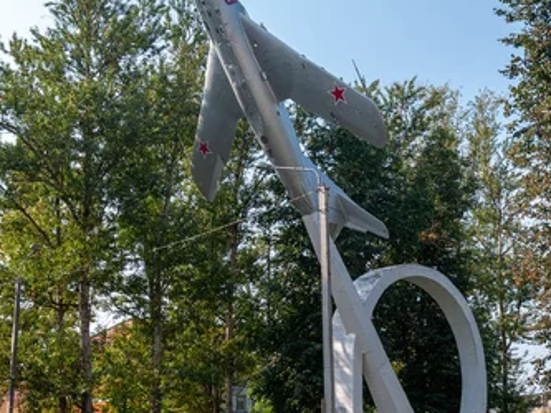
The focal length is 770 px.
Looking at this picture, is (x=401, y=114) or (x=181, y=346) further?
(x=401, y=114)

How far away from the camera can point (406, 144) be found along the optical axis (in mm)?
36139

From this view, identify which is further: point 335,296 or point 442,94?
point 442,94

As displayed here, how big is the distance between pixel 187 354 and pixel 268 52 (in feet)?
42.7

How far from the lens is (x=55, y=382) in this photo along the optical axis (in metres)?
24.6

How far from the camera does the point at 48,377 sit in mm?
24978

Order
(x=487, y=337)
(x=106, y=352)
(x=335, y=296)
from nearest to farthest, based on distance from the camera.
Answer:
(x=335, y=296), (x=106, y=352), (x=487, y=337)

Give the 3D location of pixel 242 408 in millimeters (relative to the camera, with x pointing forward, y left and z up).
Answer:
(55403, 2371, -14557)

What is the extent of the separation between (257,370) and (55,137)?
12.1 meters

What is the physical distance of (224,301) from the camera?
97.8ft

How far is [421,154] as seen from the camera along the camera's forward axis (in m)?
35.1

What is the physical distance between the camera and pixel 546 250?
52.7ft

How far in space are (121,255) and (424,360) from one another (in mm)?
13254

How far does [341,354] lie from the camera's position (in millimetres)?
20102

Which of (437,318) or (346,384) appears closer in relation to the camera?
(346,384)

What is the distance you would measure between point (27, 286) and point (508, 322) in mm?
20668

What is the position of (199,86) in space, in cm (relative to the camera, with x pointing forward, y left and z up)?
(3053, 302, 477)

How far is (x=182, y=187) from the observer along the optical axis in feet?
105

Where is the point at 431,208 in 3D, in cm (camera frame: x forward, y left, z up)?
(3226, -656, -10)

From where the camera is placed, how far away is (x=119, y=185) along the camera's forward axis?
26.5m

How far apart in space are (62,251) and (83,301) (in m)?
1.91

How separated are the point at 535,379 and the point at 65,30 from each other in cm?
2012

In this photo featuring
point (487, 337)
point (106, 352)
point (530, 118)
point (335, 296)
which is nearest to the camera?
point (530, 118)
